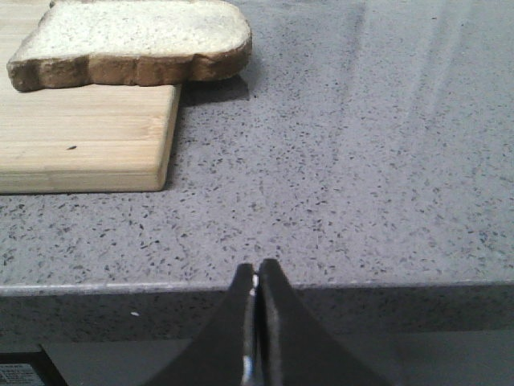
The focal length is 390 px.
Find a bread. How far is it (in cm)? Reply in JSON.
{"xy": [100, 42], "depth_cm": 23.7}
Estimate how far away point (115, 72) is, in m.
0.228
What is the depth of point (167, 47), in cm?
23.6
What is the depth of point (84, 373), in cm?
17.0
